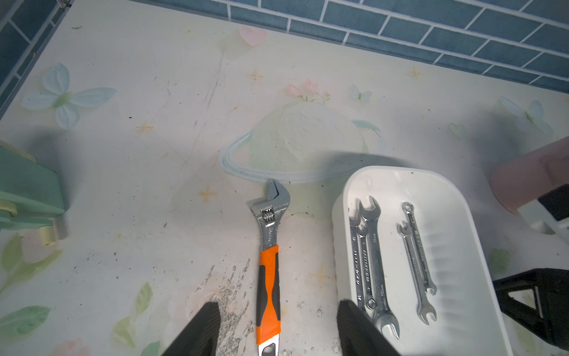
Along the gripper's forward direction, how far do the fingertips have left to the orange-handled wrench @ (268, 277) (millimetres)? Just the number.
107

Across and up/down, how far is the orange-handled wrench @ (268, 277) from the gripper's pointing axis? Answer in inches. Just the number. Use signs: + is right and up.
(-0.4, -4.2)

